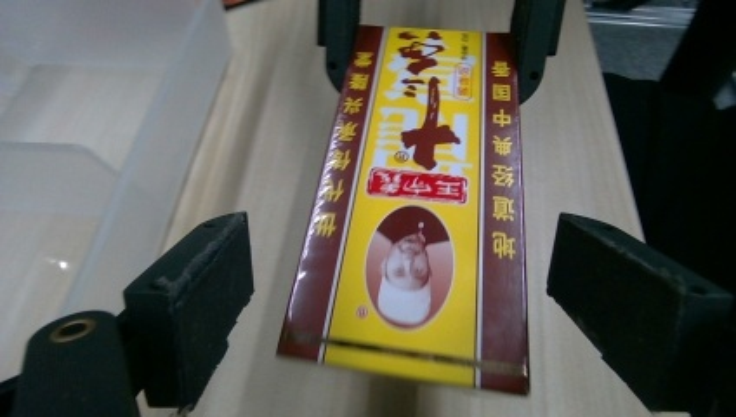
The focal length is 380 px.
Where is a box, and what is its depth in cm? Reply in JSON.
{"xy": [407, 306], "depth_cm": 9.6}
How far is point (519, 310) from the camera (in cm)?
9.4
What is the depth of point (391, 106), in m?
0.125
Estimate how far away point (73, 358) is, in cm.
5.2
